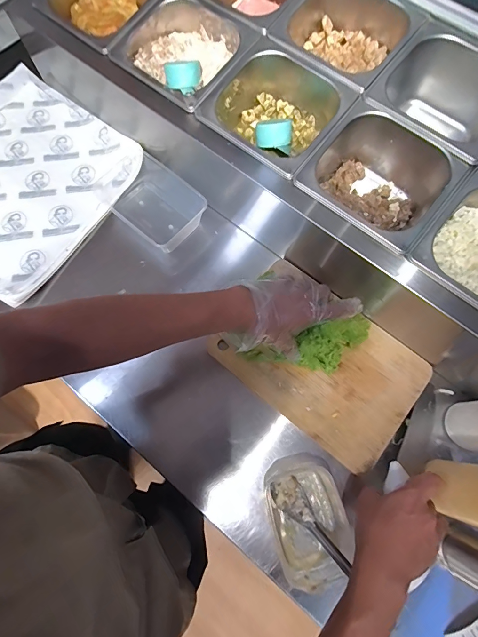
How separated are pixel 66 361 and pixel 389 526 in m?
0.370

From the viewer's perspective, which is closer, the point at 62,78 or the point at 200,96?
the point at 200,96

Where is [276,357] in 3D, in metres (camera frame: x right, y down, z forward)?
(0.057, 0.059, 0.523)

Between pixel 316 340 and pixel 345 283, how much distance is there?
152 mm

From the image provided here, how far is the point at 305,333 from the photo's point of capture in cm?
46.3

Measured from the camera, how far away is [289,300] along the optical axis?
0.417m

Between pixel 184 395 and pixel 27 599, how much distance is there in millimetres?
454

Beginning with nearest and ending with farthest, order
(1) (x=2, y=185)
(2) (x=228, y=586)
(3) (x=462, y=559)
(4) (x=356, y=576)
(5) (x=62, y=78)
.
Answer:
1. (4) (x=356, y=576)
2. (3) (x=462, y=559)
3. (1) (x=2, y=185)
4. (5) (x=62, y=78)
5. (2) (x=228, y=586)

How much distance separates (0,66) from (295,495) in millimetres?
1049

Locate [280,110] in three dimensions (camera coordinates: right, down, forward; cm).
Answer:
(6.7, -33.7, 56.2)

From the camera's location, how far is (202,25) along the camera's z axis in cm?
55.0

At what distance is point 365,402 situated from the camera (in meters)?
0.516

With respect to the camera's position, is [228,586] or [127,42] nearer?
[127,42]

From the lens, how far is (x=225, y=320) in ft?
1.230

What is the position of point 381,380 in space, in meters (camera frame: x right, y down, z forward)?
(0.215, 0.093, 0.522)

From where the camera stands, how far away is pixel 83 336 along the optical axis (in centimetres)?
31.5

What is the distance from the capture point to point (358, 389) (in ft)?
1.707

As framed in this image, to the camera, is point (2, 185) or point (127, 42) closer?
point (127, 42)

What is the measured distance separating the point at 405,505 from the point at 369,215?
1.270 ft

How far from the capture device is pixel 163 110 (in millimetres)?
516

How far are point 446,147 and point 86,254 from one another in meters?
0.564

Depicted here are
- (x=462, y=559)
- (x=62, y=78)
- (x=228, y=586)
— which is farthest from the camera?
(x=228, y=586)

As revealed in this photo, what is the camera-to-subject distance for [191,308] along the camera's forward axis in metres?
0.362
